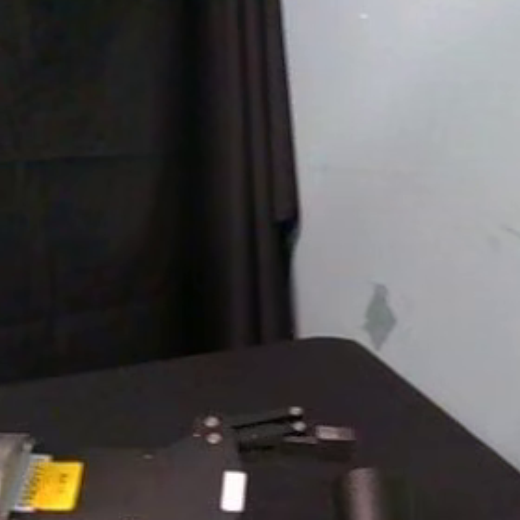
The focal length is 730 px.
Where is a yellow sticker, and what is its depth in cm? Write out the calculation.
Location: (62, 487)
Edge pixels: (28, 485), (78, 485)
Size in the image = 78 - 28 = 50 px
Physical size ~ 2.0 cm
Distance = focal length * physical size / size in the image = 730 * 2.0 / 50 = 29.2 cm
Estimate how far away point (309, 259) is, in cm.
92.4
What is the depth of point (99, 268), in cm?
86.0
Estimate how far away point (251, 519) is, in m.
0.52
